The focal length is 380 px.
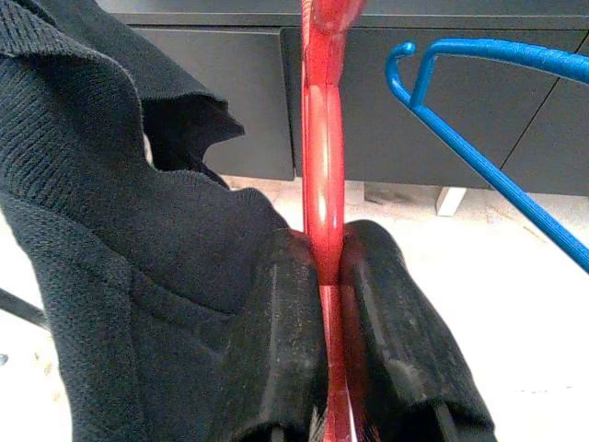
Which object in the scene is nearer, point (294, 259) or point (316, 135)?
point (294, 259)

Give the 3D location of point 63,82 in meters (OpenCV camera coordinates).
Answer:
(-0.058, -0.034, 0.092)

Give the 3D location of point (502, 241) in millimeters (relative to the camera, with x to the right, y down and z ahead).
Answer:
(486, 48, 893)

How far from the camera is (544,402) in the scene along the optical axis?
73.3cm

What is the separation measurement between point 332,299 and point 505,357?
84.8 cm

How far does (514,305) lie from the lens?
0.824m

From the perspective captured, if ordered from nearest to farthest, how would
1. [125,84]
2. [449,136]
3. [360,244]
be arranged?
[360,244] < [125,84] < [449,136]

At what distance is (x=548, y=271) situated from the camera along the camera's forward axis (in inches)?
33.69

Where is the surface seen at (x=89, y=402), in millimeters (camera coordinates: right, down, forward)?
(-43, 37, 77)

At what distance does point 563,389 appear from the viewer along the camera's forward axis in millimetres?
742

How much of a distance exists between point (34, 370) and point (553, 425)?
1.065 meters

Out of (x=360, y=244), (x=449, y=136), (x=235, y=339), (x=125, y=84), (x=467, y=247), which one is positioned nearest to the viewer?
(x=235, y=339)

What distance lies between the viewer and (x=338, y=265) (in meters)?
0.090

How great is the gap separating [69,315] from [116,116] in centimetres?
5.7

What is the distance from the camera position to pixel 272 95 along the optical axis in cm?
57.2

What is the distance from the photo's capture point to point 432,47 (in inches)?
7.07

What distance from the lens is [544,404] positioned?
2.398 feet

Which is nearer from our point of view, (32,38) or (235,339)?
(235,339)

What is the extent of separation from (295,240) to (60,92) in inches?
2.67

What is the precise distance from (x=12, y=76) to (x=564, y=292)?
1011mm

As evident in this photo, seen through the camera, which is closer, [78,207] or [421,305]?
[421,305]

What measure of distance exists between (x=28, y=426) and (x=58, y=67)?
94.9cm

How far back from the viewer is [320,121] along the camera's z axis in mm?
99
